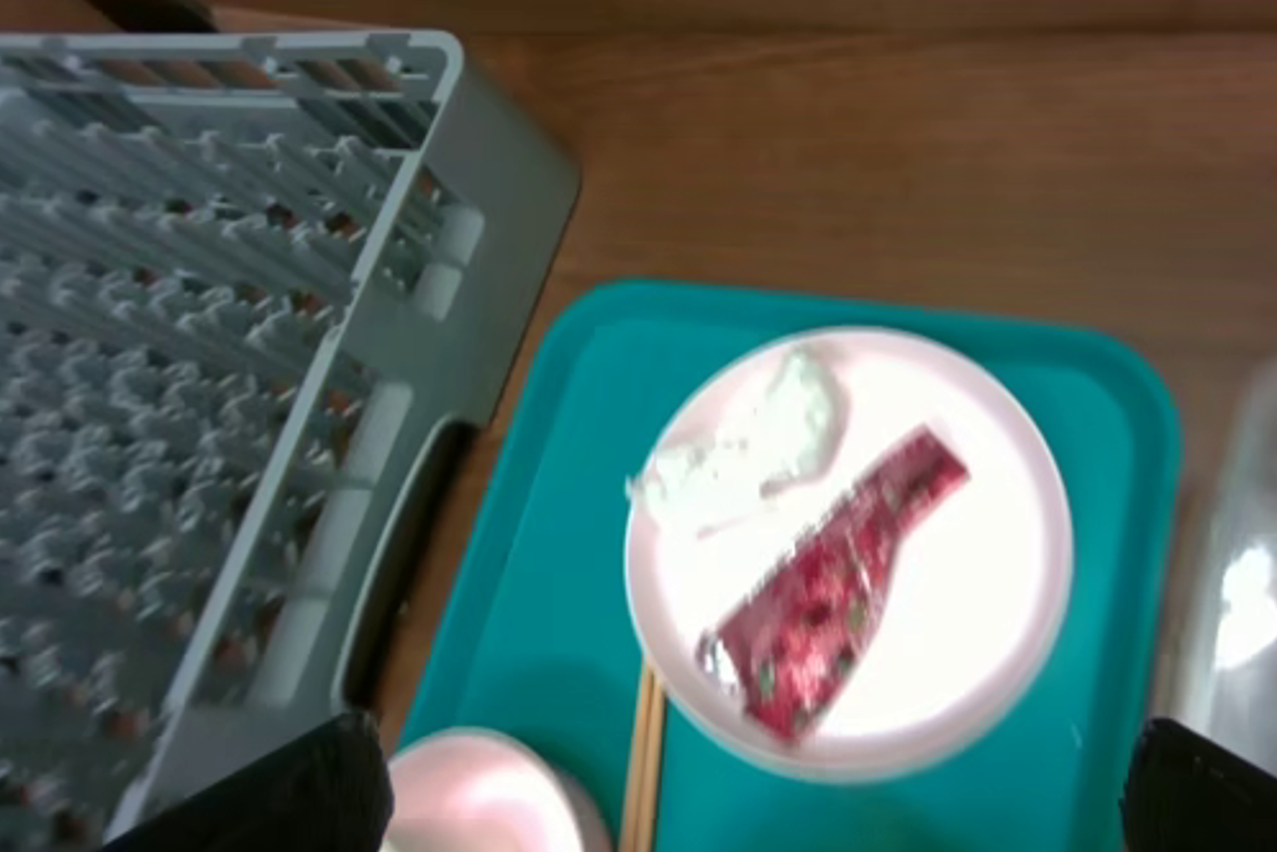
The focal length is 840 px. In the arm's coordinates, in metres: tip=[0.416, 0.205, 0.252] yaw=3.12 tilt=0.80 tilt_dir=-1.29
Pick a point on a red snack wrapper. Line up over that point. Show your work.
Red snack wrapper: at (785, 650)
Where the gripper would land: (942, 746)
Offset right in the picture ≈ -0.059 m
Offset up in the picture ≈ 0.036 m
Picture right, in the arm's axes = (cos(yaw), sin(yaw)) = (cos(3.12), sin(3.12)) = (-1.000, 0.022)
Picture up, in the arm's axes = (-sin(yaw), cos(yaw)) = (-0.022, -1.000)
Move = offset right × picture right + offset up × picture up = -0.059 × (-1.000, 0.022) + 0.036 × (-0.022, -1.000) = (0.058, -0.037) m
Goal = tip + move = (0.416, 0.205) + (0.058, -0.037) = (0.474, 0.168) m
Distance to move = √(0.058² + (-0.037)²) = 0.069 m
Lined up to begin with (within 0.02 m)? 0.069 ≥ 0.02, so no
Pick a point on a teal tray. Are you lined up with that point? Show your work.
Teal tray: at (978, 840)
Where the gripper would land: (942, 746)
Offset right in the picture ≈ 0.010 m
Offset up in the picture ≈ -0.034 m
Picture right, in the arm's axes = (cos(yaw), sin(yaw)) = (cos(3.12), sin(3.12)) = (-1.000, 0.022)
Picture up, in the arm's axes = (-sin(yaw), cos(yaw)) = (-0.022, -1.000)
Move = offset right × picture right + offset up × picture up = 0.010 × (-1.000, 0.022) + (-0.034) × (-0.022, -1.000) = (-0.009, 0.034) m
Goal = tip + move = (0.416, 0.205) + (-0.009, 0.034) = (0.407, 0.239) m
Distance to move = √((-0.009)² + 0.034²) = 0.035 m
Lined up (within 0.02 m)? 0.035 ≥ 0.02, so no
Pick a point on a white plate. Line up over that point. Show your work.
White plate: at (950, 665)
Where the gripper would land: (942, 746)
Offset right in the picture ≈ 0.004 m
Offset up in the picture ≈ 0.029 m
Picture right, in the arm's axes = (cos(yaw), sin(yaw)) = (cos(3.12), sin(3.12)) = (-1.000, 0.022)
Picture up, in the arm's axes = (-sin(yaw), cos(yaw)) = (-0.022, -1.000)
Move = offset right × picture right + offset up × picture up = 0.004 × (-1.000, 0.022) + 0.029 × (-0.022, -1.000) = (-0.005, -0.029) m
Goal = tip + move = (0.416, 0.205) + (-0.005, -0.029) = (0.411, 0.176) m
Distance to move = √((-0.005)² + (-0.029)²) = 0.029 m
Lined up to begin with (within 0.02 m)? 0.029 ≥ 0.02, so no
